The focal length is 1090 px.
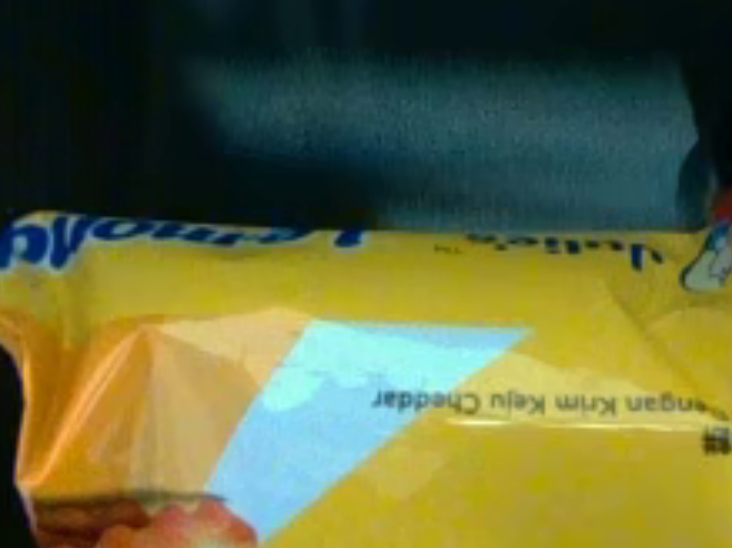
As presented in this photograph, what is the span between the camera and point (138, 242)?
0.238 ft

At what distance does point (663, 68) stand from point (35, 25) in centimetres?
7.6

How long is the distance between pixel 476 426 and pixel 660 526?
0.043 feet

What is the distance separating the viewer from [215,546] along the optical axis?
0.231 feet

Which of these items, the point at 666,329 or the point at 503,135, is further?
the point at 503,135

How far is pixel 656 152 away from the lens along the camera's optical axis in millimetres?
140

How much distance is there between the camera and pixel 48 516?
7.1cm

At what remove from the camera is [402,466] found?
0.068 m

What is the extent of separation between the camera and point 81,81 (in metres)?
0.120

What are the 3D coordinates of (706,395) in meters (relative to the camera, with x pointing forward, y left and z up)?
(0.066, -0.021, -0.007)

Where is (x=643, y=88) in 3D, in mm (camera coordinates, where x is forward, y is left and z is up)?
(136, -35, 24)

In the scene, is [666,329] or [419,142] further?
[419,142]

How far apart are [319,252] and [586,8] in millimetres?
75

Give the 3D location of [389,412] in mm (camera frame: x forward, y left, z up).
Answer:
(67, -1, -8)

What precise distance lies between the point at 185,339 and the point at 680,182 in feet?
0.300

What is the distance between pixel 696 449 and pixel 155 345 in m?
0.033

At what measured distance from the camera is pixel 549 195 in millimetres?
144

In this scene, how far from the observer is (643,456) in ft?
0.217

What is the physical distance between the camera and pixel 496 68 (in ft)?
0.451

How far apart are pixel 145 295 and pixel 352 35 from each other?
0.077 m

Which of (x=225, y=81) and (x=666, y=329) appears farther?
(x=225, y=81)
